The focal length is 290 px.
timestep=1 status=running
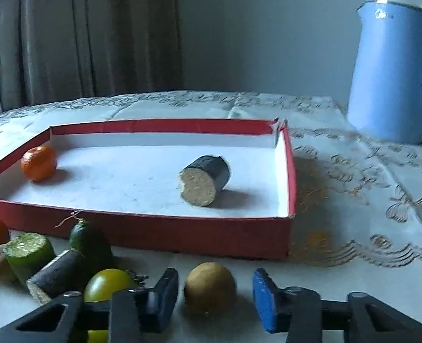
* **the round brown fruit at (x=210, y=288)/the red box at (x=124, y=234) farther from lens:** The red box.
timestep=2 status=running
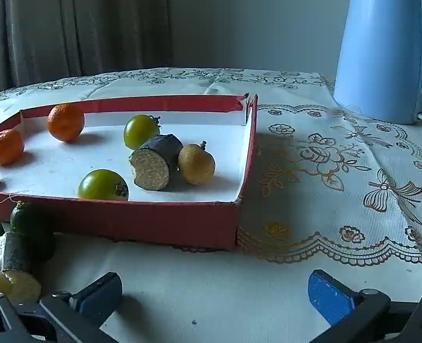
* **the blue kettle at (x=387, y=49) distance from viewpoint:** 33.0 centimetres.
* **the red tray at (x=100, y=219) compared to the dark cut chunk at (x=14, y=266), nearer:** The dark cut chunk.
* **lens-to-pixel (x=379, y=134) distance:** 33.0 centimetres.
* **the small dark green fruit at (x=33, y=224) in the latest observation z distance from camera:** 15.5 centimetres.
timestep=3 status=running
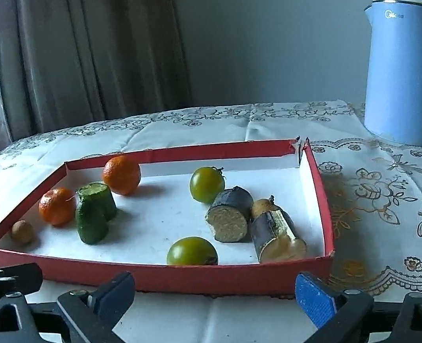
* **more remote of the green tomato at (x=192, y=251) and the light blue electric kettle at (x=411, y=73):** The light blue electric kettle.
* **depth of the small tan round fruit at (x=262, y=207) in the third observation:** 22.6 centimetres.
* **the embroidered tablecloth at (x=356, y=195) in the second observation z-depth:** 21.6 centimetres.
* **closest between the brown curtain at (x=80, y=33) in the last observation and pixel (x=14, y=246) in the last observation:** Pixel (x=14, y=246) in the last observation.
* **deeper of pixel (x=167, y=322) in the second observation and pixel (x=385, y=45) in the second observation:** Pixel (x=385, y=45) in the second observation.
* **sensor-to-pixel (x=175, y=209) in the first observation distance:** 24.2 centimetres.
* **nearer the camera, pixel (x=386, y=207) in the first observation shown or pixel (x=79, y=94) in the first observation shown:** Pixel (x=386, y=207) in the first observation shown.
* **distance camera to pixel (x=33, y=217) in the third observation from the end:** 20.1 centimetres.
